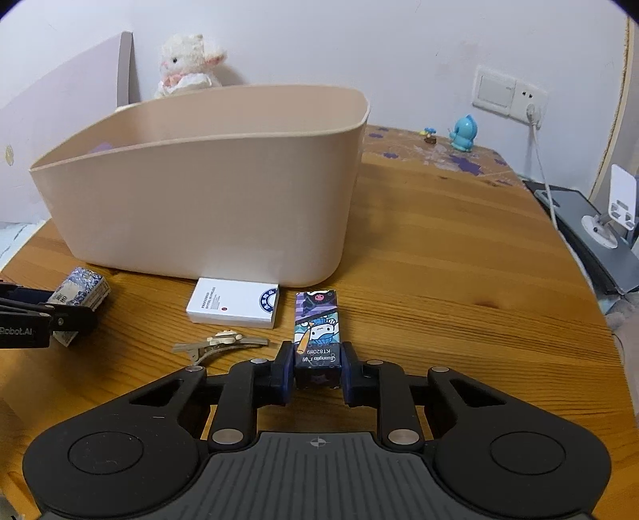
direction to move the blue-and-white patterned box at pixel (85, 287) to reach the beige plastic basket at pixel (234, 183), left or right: right
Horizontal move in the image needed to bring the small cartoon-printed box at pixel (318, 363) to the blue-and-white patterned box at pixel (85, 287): left.
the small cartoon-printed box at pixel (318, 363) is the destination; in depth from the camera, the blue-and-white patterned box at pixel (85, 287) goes closer
